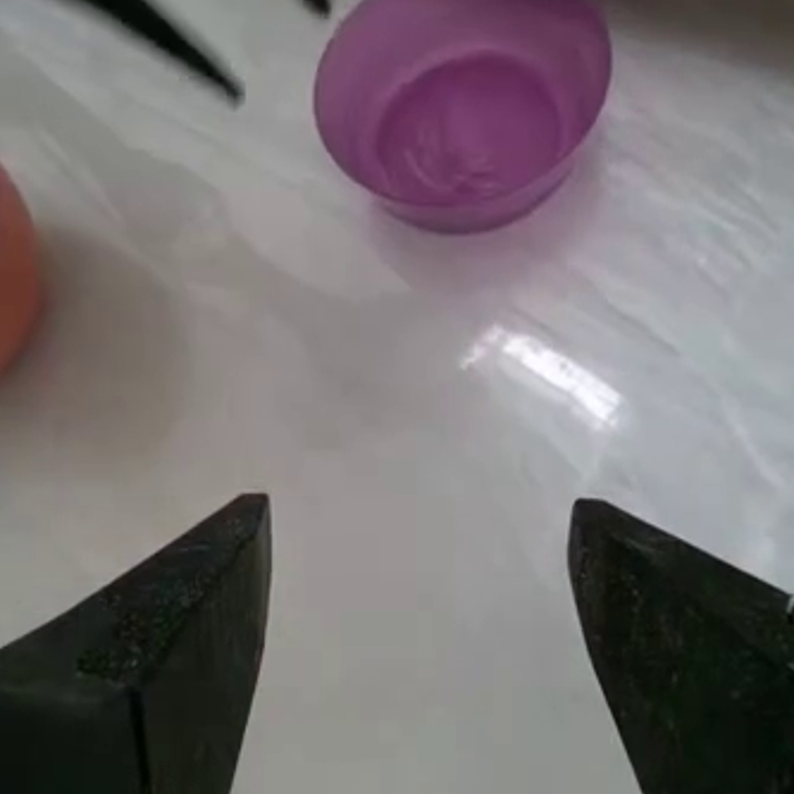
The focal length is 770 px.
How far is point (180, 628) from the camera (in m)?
0.07
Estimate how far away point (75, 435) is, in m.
0.36
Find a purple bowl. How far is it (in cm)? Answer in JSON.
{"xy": [466, 65], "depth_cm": 34.8}
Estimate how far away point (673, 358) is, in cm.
29.7
